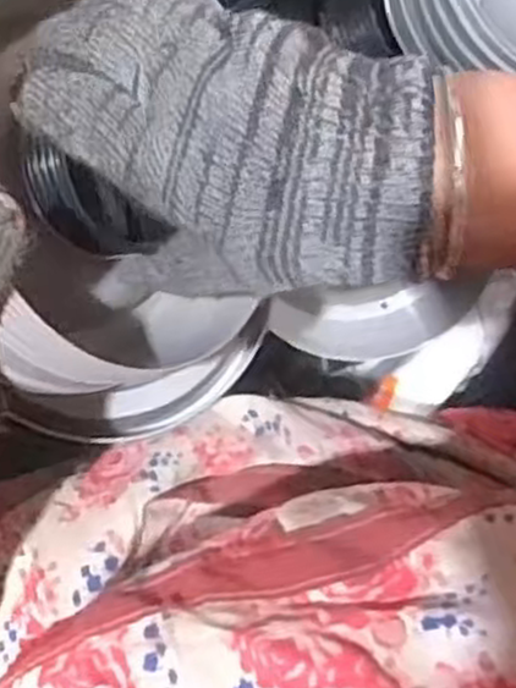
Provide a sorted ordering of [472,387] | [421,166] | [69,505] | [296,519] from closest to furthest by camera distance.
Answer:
1. [421,166]
2. [296,519]
3. [69,505]
4. [472,387]

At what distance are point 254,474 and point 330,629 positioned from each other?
153mm

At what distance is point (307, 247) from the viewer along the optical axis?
0.281 m

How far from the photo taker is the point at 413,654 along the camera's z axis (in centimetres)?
25.3

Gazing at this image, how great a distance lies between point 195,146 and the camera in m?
0.259

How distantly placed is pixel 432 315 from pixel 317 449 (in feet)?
0.581

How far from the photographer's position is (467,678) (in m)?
0.245

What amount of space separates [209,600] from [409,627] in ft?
0.194

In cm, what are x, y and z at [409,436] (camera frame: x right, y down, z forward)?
(6.7, 4.0, 45.3)

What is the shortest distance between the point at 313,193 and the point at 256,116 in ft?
0.090

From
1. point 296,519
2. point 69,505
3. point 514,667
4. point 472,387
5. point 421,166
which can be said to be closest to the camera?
point 514,667

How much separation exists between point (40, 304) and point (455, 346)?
0.283m

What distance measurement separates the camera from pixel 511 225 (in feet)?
0.908

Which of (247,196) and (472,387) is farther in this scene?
(472,387)

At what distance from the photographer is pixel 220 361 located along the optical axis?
17.64 inches

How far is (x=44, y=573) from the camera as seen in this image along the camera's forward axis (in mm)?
400

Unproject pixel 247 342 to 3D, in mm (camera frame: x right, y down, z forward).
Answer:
(-6, -2, 454)

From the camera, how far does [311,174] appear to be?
0.267 meters

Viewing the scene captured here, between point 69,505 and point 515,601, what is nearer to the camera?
point 515,601

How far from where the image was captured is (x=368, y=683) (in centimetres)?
24.5

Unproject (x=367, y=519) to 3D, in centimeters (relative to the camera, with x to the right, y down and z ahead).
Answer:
(3.1, 5.1, 30.1)

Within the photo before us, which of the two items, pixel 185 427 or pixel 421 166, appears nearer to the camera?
pixel 421 166

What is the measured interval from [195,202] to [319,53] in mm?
66
